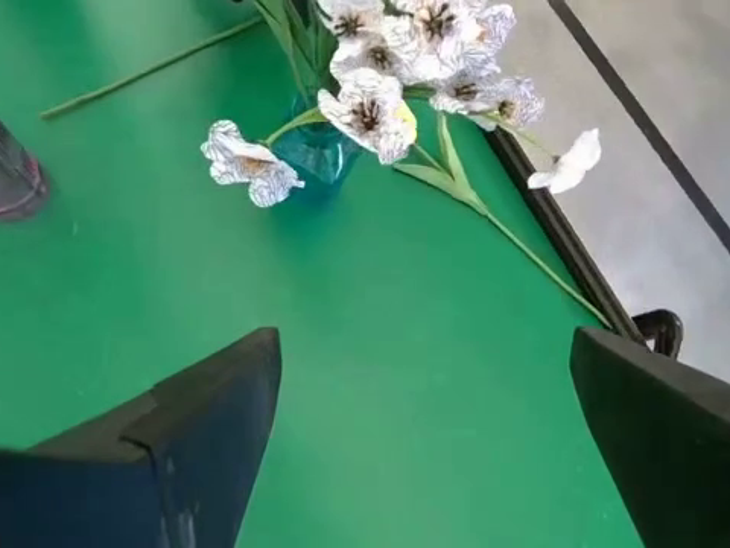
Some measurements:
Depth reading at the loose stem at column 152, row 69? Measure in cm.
Approximately 49.8 centimeters

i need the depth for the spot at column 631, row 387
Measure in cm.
Approximately 8.3 centimeters

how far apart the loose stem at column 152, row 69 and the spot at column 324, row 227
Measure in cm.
Approximately 23.9 centimeters

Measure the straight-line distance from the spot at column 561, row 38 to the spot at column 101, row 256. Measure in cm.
Approximately 195.5 centimeters

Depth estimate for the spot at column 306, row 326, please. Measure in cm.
Approximately 44.7 centimeters

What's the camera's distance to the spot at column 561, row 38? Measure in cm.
Approximately 186.4 centimeters

